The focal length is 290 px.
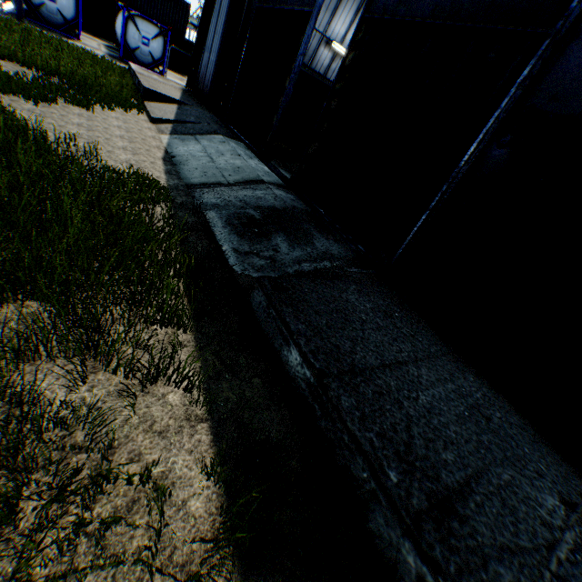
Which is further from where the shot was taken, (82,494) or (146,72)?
(146,72)

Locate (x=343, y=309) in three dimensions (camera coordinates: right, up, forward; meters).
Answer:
(0.81, -0.29, 4.50)

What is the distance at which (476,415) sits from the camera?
3760 mm

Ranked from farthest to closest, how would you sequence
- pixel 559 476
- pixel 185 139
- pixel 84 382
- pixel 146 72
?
1. pixel 146 72
2. pixel 185 139
3. pixel 559 476
4. pixel 84 382

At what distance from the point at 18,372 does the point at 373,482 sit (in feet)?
10.9

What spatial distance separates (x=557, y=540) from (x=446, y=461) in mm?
1145

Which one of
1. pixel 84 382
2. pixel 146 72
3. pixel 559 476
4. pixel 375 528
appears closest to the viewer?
pixel 375 528

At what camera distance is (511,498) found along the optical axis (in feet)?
9.52

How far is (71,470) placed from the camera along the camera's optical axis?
2.05 m

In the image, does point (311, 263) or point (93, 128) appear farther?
point (93, 128)

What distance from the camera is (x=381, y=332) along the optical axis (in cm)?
443

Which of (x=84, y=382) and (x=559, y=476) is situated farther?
(x=559, y=476)

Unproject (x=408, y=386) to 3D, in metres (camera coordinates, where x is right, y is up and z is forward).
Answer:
(1.48, -1.20, 3.65)

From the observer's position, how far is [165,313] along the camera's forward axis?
142 inches

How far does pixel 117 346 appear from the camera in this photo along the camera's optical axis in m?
3.03

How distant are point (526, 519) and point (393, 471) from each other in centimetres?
147

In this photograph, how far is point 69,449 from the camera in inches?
92.4

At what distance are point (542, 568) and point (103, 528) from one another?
353 centimetres

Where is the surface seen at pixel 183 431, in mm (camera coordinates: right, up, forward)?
(-1039, -1355, 2807)

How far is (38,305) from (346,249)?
548 cm

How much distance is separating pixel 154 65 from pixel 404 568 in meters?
29.2

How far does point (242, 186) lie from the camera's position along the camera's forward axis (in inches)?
317

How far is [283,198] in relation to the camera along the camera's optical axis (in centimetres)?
791
